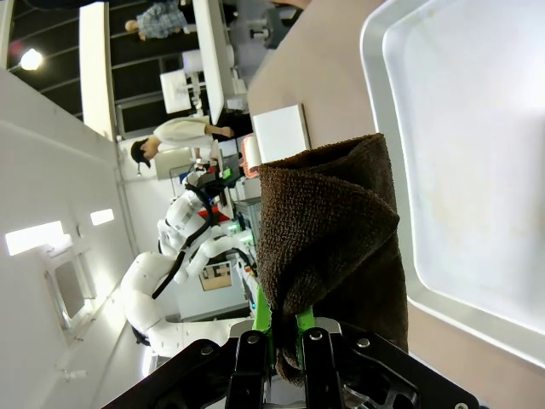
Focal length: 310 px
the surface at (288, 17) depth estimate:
193 cm
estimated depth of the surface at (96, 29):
419 cm
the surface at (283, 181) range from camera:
12 cm
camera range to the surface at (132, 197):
514 cm
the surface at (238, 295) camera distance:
559 cm
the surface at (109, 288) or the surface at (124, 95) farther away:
the surface at (124, 95)
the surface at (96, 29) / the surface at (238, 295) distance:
553 cm
